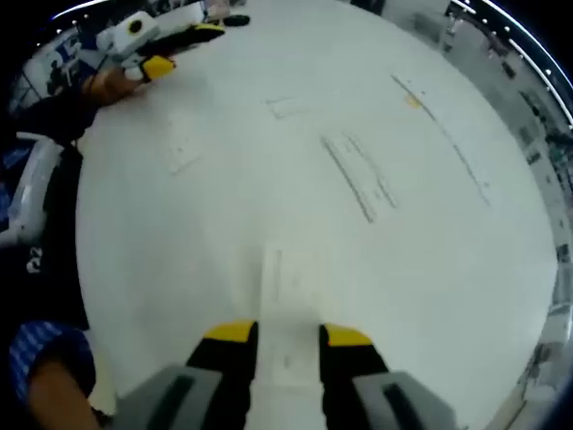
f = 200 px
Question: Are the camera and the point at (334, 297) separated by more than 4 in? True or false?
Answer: True

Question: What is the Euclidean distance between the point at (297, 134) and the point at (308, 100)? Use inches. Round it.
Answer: 3 in

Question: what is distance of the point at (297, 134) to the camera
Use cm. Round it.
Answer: 19 cm

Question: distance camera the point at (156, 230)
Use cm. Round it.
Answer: 15 cm

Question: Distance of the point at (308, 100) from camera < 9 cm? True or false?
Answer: False

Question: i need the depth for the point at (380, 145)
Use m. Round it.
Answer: 0.21 m

